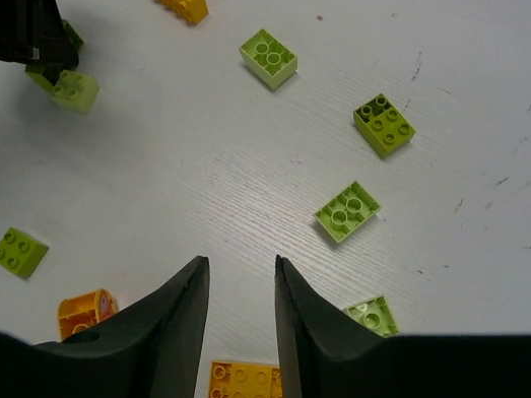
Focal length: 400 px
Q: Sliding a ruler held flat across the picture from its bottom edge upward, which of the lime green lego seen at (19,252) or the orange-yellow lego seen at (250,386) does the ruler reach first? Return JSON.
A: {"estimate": "the orange-yellow lego"}
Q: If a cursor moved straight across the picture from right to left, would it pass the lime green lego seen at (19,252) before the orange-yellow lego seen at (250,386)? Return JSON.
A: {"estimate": "no"}
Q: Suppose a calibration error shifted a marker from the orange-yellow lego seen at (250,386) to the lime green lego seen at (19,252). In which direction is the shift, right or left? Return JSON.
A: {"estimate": "left"}
